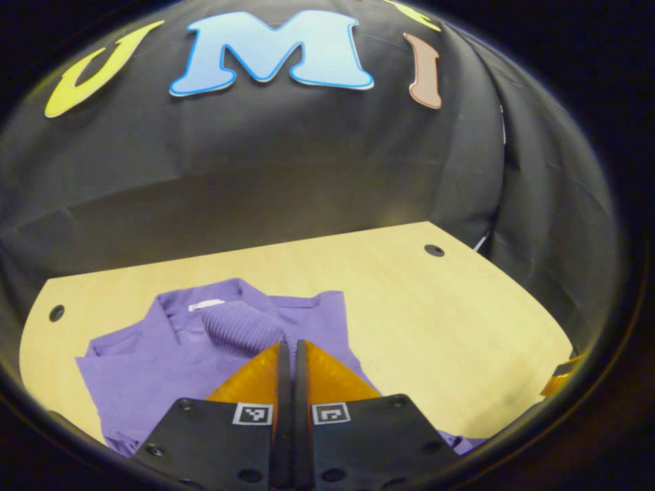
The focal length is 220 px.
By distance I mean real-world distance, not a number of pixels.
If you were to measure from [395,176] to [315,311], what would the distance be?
423mm

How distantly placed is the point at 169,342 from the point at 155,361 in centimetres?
3.9

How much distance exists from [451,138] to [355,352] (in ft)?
2.27

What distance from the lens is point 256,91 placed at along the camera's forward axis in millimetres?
289

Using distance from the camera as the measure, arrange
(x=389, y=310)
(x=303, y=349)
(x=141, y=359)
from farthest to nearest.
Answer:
(x=389, y=310) > (x=141, y=359) > (x=303, y=349)

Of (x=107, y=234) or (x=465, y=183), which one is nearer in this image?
(x=107, y=234)

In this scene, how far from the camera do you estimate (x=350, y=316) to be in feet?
1.01

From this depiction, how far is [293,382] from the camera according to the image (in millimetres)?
85

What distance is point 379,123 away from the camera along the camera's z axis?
1.359ft

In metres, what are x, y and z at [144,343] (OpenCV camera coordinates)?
(-0.244, 0.156, 0.191)

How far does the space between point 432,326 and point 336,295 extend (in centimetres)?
16.7

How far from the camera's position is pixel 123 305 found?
242mm

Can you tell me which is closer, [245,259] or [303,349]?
[303,349]

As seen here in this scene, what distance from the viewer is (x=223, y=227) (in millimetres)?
410

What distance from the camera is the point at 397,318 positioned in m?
0.31

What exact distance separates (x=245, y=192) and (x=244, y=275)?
181 millimetres

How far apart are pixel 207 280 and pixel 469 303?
49.3 centimetres

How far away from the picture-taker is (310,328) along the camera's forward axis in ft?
0.87

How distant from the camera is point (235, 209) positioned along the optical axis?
1.316ft

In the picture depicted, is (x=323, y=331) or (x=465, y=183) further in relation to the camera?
(x=465, y=183)

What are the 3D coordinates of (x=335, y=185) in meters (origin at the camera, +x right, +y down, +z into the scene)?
(0.020, -0.148, 0.465)

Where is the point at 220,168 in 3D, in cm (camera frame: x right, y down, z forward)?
(-19.1, -16.5, 34.3)

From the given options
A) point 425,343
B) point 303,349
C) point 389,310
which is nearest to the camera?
point 303,349
